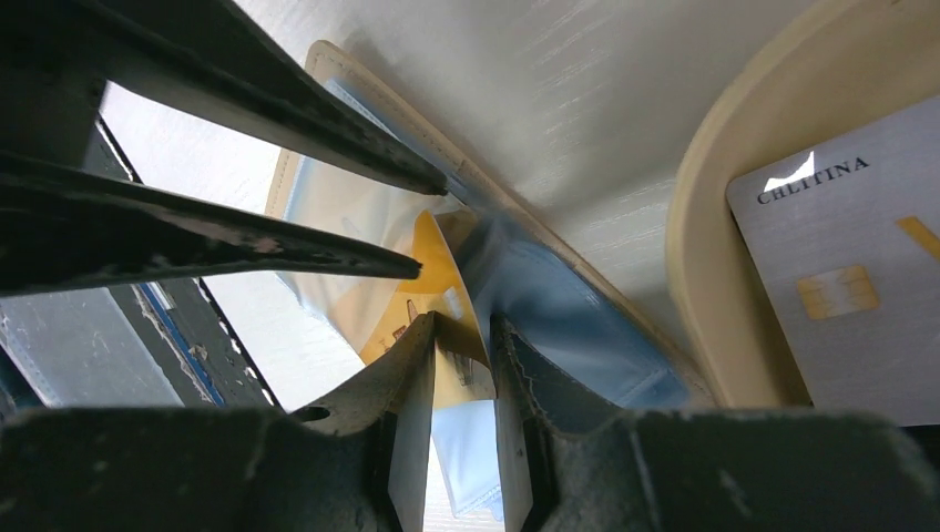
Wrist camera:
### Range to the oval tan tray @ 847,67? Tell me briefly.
That's 8.3 centimeters.

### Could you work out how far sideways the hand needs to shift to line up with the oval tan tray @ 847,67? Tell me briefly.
Close to 6.8 centimeters to the right.

